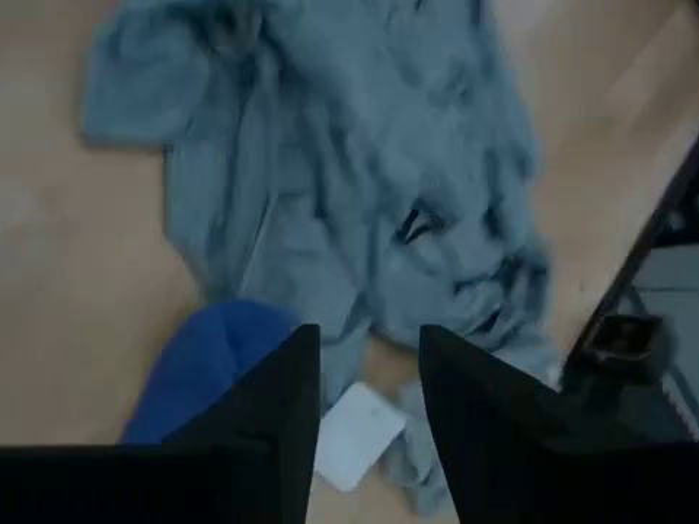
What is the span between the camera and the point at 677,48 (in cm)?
50.7

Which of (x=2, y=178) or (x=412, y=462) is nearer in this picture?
(x=2, y=178)

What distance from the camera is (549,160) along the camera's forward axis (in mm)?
373

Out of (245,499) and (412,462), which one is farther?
(412,462)

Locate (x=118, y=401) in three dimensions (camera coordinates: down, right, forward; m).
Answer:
(0.060, -0.100, 0.198)

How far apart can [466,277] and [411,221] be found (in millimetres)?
52

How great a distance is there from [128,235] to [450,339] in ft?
0.537

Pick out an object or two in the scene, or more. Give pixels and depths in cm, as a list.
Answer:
- small white tag [354,435]: 24.9 cm
- sock [216,370]: 20.3 cm

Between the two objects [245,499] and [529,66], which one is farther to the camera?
[529,66]

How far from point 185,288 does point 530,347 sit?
0.180 m

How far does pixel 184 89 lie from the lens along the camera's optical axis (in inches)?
8.16

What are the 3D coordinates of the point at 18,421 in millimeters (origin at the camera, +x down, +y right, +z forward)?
(63, -131, 178)

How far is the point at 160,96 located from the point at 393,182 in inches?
4.55

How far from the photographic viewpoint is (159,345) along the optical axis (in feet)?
0.685

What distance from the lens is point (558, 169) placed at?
1.240 ft

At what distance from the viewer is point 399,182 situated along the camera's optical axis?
0.789ft

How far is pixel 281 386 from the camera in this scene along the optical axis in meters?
0.073

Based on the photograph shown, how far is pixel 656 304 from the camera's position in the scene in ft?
6.758
